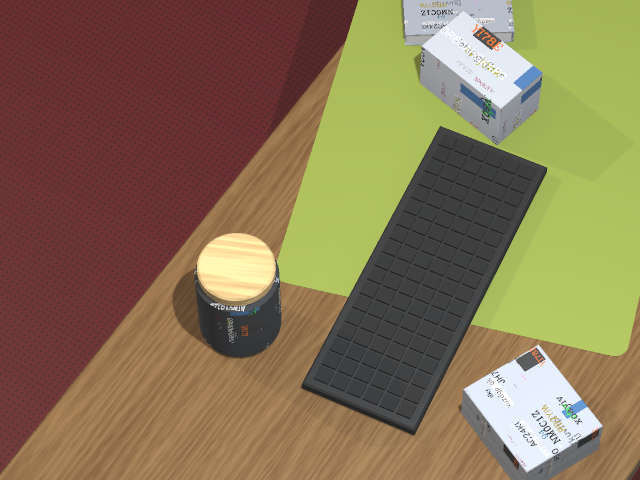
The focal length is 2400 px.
[request] Hey, which is nearer the camera, the keyboard at 425,280 or the surface at 34,337? Reply in plain English.
[reply] The keyboard at 425,280, I think.
[request] Along the viewing direction, how far away is the jar at 238,294? (Unit: meters) Reply in plain English.
[reply] About 2.45 m from the camera.
[request] Does the surface at 371,387 fall at a range of less than 3 m from the camera? Yes or no?
[reply] Yes
